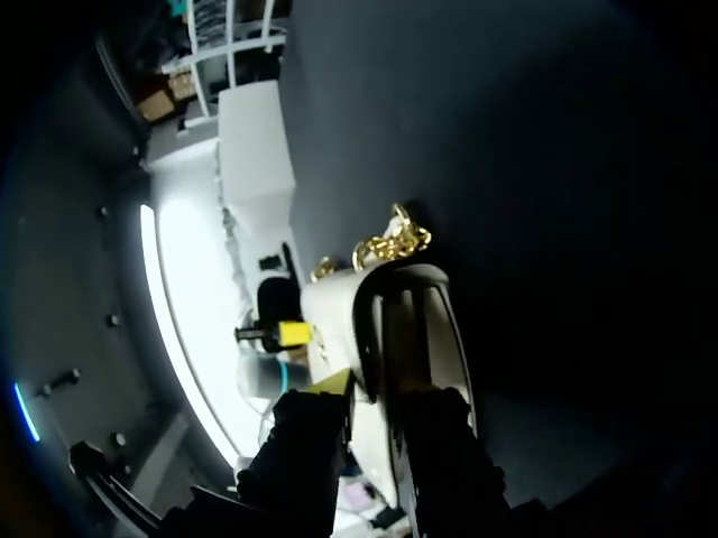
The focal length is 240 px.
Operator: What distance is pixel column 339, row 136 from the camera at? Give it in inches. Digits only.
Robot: 7
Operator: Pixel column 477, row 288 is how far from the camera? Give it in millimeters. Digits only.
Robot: 90
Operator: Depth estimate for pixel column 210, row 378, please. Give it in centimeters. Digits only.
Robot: 232
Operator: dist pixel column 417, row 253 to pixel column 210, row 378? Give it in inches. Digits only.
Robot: 128
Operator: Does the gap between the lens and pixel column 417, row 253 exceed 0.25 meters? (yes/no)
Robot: No.
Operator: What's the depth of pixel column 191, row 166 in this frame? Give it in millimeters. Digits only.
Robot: 2270
